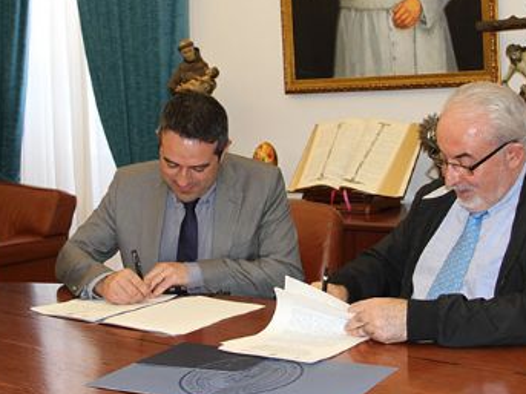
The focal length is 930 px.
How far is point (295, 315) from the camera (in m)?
2.156
